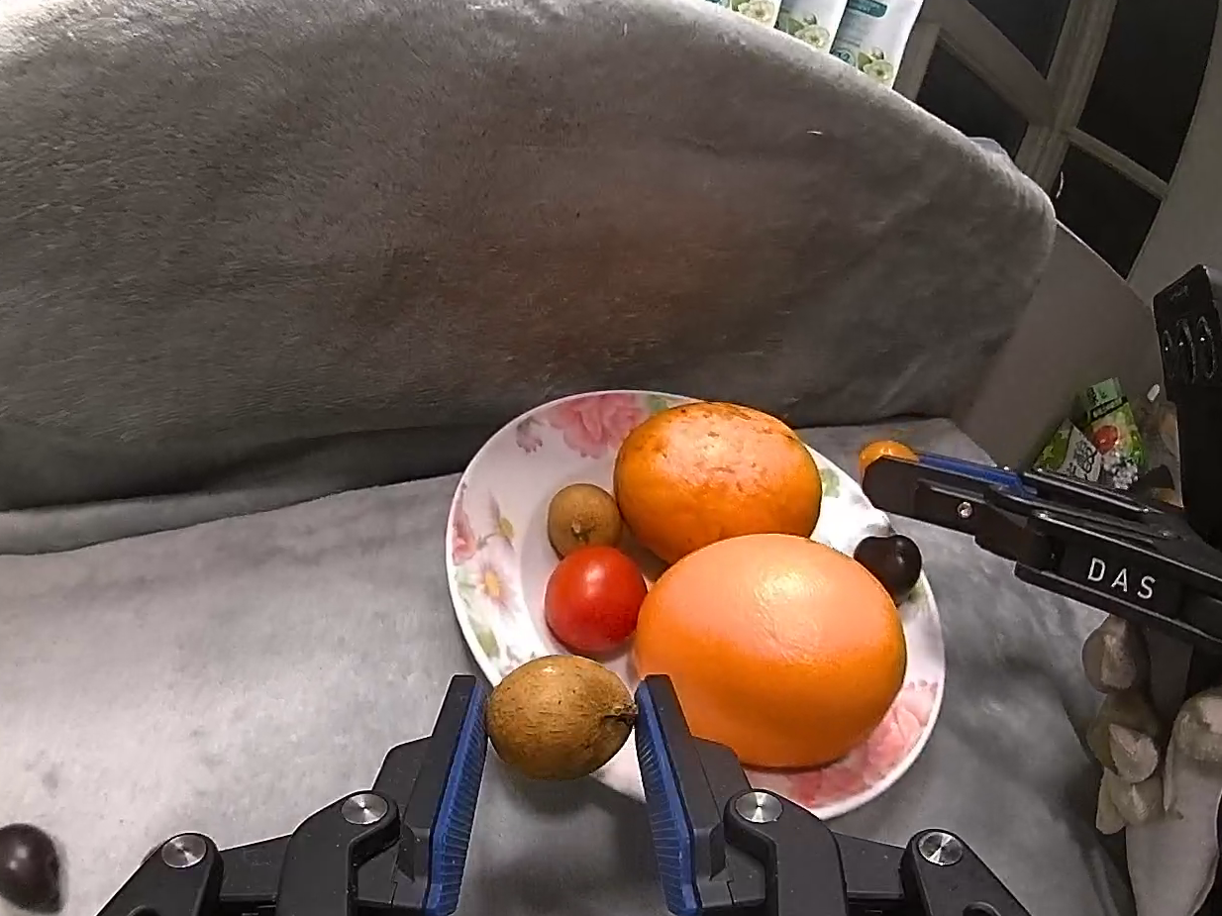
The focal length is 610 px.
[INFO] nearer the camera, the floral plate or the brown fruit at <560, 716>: The brown fruit
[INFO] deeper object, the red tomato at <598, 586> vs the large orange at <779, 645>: The red tomato
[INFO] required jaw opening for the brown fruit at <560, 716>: 2.8 centimeters
